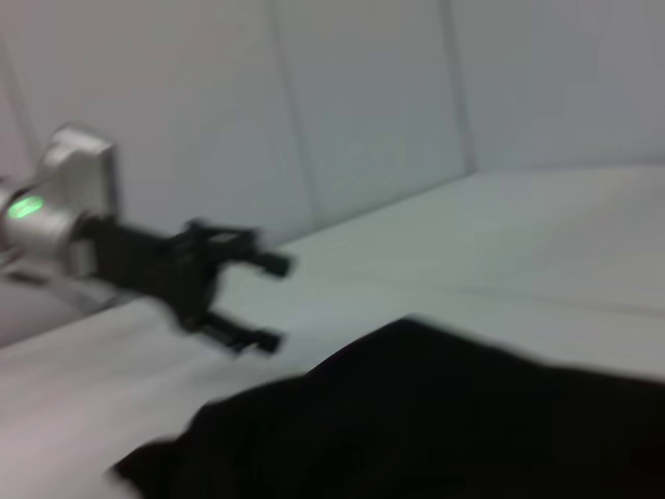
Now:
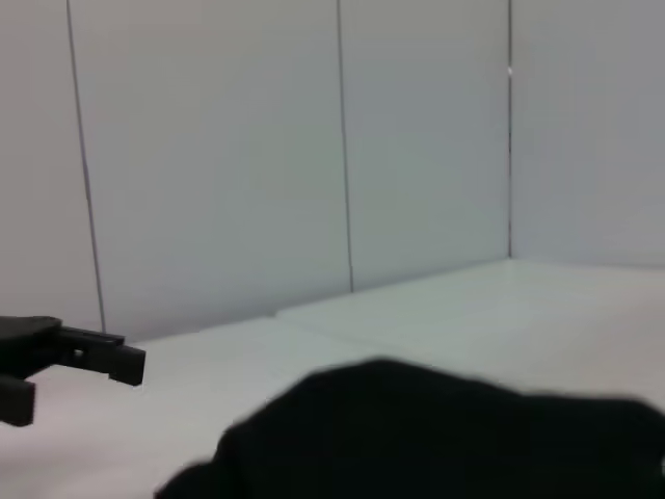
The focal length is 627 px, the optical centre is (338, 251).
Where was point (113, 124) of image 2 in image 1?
[36, 109]
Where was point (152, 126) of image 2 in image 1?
[76, 105]
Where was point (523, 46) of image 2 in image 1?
out of view
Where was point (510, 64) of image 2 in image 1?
out of view
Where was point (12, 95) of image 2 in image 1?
out of view
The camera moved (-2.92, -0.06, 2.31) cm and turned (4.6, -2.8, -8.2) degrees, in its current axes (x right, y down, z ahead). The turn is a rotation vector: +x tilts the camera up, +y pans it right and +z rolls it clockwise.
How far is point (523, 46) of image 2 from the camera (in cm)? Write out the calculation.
In image 1: out of view, so can't triangulate
Depth by eye ≈ 117.8 cm
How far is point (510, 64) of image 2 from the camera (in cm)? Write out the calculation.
In image 1: out of view, so can't triangulate
Depth by eye ≈ 120.2 cm
